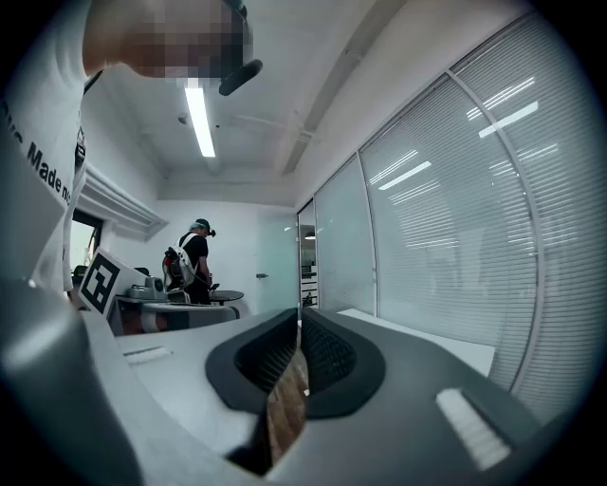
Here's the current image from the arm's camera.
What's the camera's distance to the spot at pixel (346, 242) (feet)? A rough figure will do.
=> Approx. 5 ft
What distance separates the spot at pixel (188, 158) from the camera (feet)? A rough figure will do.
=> Approx. 8 ft
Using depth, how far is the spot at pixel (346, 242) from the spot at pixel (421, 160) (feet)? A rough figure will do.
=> Approx. 3 ft
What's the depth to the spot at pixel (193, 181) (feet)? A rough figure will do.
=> Approx. 9 ft
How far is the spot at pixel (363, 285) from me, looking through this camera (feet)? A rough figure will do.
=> Approx. 4 ft
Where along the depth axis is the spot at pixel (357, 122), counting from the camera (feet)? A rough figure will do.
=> Approx. 4 ft
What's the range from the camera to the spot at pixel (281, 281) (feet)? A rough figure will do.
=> Approx. 10 ft
